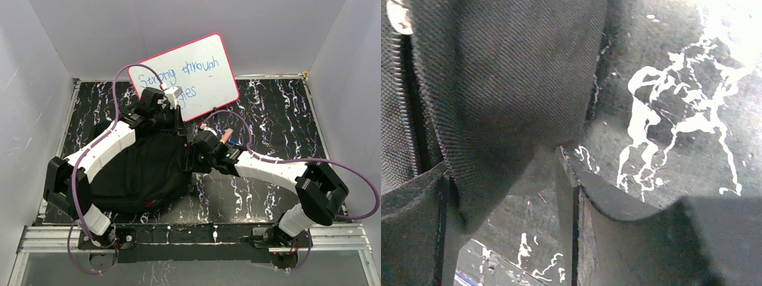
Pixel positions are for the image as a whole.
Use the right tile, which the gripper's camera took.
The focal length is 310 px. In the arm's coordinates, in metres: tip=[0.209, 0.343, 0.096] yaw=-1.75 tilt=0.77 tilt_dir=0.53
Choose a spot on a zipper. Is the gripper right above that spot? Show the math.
Zipper: at (408, 102)
Spot straight below the gripper: (512, 155)
Gap right in the image: about -0.017 m
Gap up in the image: about 0.034 m
Image right, in the arm's axes = (cos(yaw), sin(yaw)) = (cos(-1.75), sin(-1.75)) = (-0.178, -0.984)
Image up, in the arm's axes = (-sin(yaw), cos(yaw)) = (0.984, -0.178)
Move = gap right * image right + gap up * image up = -0.017 * (-0.178, -0.984) + 0.034 * (0.984, -0.178) = (0.036, 0.011) m
New position = tip + move = (0.209, 0.343) + (0.036, 0.011) = (0.245, 0.354) m
Distance to move = sqrt(0.036^2 + 0.011^2) = 0.038 m
Lined up (within 0.02 m)? 0.038 >= 0.02, so no
